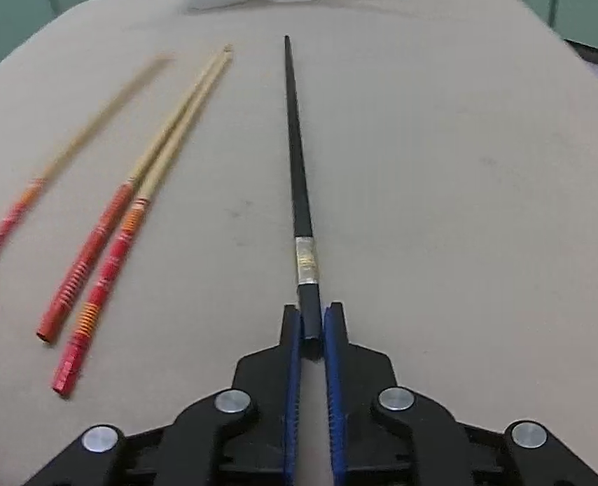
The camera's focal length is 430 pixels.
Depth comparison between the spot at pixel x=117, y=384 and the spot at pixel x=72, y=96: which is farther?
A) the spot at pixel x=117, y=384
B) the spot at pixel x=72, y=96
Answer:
B)
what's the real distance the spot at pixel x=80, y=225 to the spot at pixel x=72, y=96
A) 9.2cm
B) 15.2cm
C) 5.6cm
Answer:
B)
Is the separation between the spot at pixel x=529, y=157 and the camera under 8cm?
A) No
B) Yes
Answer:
A)
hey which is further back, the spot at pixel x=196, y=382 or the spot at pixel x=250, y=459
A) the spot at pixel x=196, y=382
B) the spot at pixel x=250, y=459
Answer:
A)
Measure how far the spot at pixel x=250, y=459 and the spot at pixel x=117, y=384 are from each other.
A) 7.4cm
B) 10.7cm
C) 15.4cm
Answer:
A)
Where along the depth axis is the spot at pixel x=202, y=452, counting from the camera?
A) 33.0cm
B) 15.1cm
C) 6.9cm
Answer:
C)
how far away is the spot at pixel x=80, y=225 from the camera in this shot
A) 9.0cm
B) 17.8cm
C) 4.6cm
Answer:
B)
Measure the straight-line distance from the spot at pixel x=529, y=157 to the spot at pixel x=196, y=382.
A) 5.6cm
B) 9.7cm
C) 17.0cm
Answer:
C)
